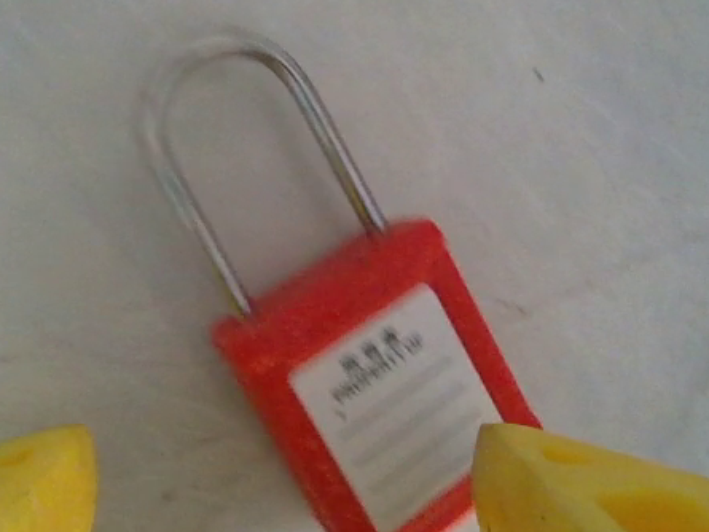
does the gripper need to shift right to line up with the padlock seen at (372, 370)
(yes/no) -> Yes.
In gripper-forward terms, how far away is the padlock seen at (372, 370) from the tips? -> About 0.9cm.
